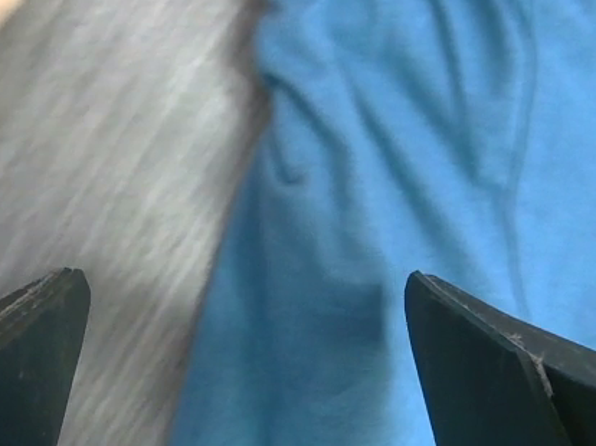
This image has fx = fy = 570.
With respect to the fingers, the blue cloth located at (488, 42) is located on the right.
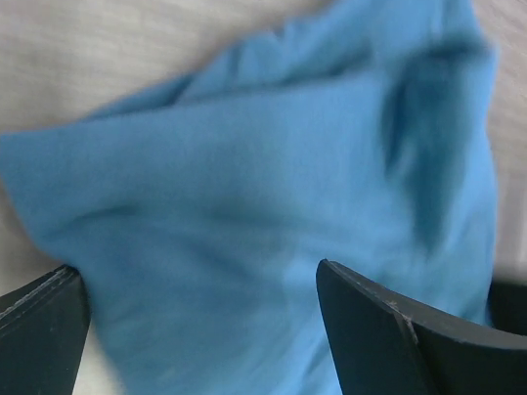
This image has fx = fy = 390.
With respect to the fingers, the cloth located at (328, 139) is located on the right.
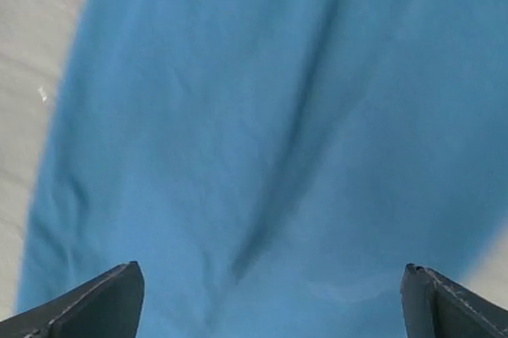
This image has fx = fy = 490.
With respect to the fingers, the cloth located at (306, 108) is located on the right.
